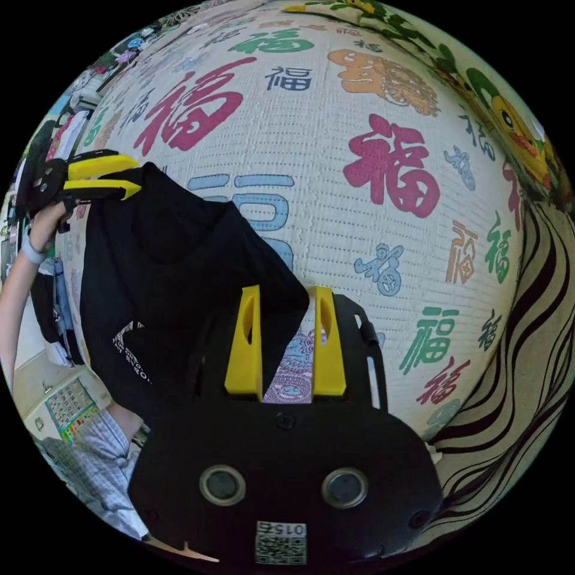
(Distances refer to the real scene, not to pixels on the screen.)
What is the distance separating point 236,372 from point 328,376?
3.8cm

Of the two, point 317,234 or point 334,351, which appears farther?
point 317,234

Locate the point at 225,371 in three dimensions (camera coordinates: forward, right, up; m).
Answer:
(0.064, -0.027, -0.034)

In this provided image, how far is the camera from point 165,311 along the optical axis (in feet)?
0.56

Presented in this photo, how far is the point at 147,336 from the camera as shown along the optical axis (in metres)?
0.18

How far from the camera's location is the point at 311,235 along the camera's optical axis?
5.52 inches

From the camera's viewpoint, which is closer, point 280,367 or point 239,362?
point 239,362

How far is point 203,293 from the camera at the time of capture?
16.1 centimetres

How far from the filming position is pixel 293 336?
161mm

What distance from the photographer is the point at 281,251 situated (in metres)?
0.15

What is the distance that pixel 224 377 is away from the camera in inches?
2.42

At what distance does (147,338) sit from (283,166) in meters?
0.27

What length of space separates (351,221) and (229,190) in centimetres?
11.5

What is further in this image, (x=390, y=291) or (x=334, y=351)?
(x=390, y=291)

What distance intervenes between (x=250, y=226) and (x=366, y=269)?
11.1 cm

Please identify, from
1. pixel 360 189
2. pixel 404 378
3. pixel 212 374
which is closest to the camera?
pixel 212 374

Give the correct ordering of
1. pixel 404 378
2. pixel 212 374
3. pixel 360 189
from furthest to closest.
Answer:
pixel 404 378
pixel 360 189
pixel 212 374

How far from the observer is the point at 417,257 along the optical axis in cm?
13.5

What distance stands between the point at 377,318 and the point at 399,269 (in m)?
0.05

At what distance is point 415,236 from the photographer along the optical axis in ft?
0.43

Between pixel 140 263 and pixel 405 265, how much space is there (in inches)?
11.71

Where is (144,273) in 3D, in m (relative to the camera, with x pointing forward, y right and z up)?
(0.160, -0.177, 0.022)

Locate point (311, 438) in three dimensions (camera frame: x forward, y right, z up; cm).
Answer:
(3.9, 0.7, -4.5)
